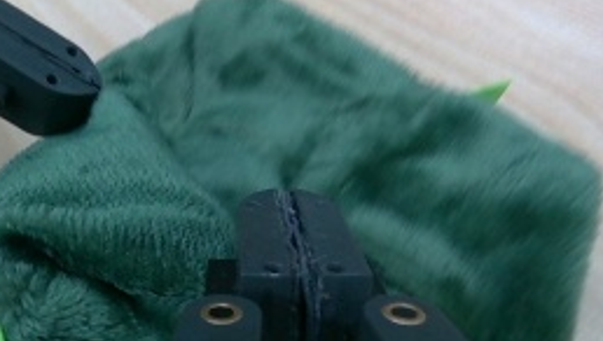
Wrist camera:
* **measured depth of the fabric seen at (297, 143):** 5.1 inches.
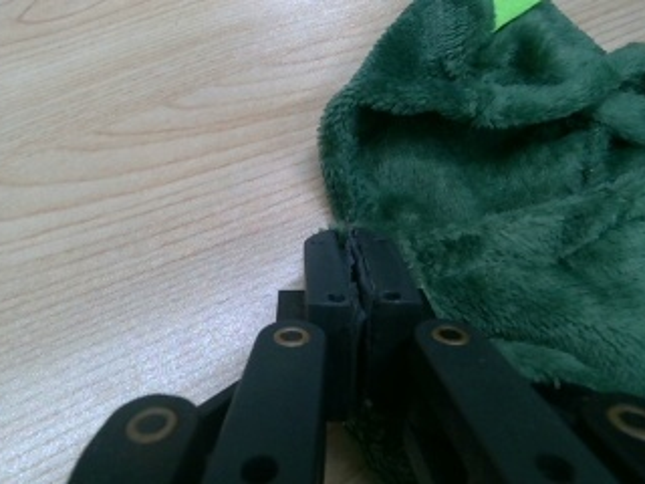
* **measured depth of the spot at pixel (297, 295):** 3.5 inches.
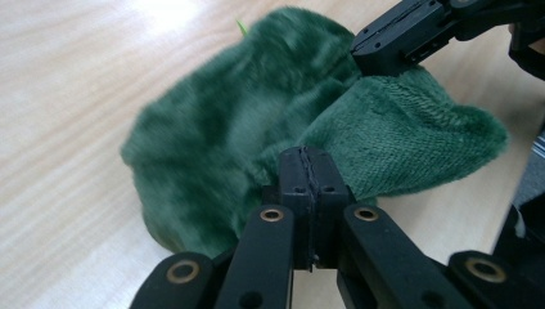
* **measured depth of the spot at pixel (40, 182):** 6.3 inches.
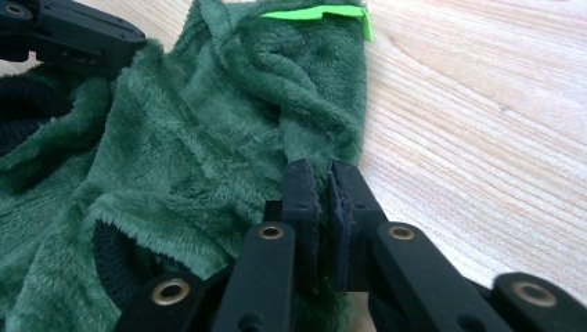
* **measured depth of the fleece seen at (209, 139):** 4.2 inches.
